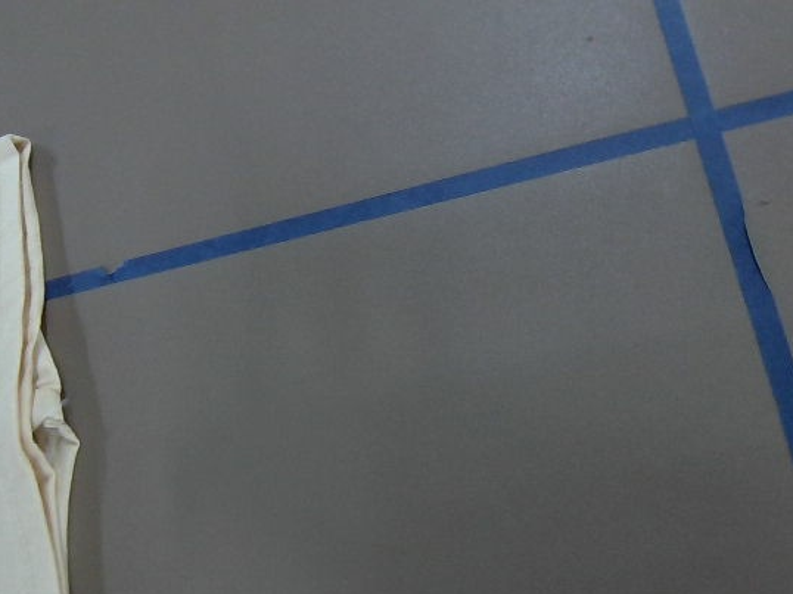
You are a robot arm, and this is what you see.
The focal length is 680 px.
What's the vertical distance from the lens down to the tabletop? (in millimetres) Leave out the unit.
263
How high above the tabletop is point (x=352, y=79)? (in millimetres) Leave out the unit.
0
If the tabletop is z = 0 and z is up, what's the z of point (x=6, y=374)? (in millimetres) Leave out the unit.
16
